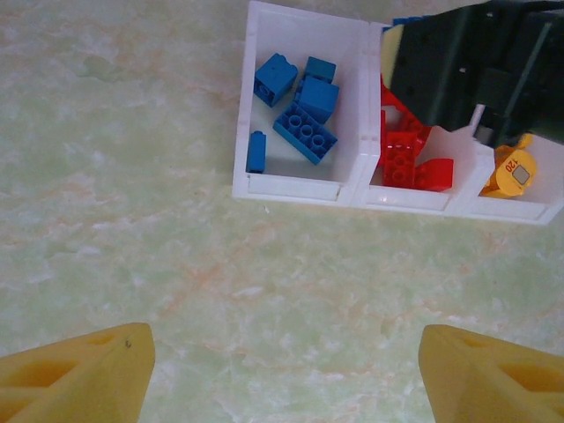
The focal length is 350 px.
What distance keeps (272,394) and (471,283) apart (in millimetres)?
257

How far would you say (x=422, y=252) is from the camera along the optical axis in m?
0.40

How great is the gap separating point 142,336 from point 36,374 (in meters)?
0.02

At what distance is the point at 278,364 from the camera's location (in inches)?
13.63

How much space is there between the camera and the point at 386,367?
36.5cm

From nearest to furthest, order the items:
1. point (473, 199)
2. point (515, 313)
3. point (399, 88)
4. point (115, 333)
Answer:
point (115, 333), point (399, 88), point (473, 199), point (515, 313)

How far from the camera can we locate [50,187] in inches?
13.27

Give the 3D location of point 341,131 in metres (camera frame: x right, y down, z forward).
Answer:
(0.063, -0.085, 0.369)

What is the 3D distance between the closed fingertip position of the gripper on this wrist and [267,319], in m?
0.27

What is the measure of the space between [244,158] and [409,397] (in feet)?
0.99

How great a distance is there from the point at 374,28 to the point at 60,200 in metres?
0.35

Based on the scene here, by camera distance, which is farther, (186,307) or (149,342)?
(186,307)

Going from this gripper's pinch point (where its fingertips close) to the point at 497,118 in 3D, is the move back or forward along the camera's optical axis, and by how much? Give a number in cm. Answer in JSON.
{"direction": "forward", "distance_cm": 7.3}

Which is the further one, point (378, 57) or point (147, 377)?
point (378, 57)

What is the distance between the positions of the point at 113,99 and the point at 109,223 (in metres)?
0.13

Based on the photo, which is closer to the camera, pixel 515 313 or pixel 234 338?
pixel 234 338

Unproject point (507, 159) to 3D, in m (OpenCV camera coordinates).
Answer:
(0.261, -0.059, 0.398)

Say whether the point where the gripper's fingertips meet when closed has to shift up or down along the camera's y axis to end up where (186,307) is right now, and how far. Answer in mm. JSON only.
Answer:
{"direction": "down", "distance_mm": 65}

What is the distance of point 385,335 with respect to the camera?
371mm

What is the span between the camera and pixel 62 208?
0.34 m

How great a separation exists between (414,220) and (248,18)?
27.8 centimetres

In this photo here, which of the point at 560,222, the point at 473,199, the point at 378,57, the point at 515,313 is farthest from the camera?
the point at 560,222

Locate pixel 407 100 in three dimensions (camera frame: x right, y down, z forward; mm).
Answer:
(73, -64, 200)

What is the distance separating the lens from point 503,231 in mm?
421

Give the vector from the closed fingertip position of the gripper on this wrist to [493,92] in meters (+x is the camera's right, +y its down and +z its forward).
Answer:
(0.098, -0.085, 0.066)

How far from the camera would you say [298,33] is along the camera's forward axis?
0.35 meters

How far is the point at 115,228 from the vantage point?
341mm
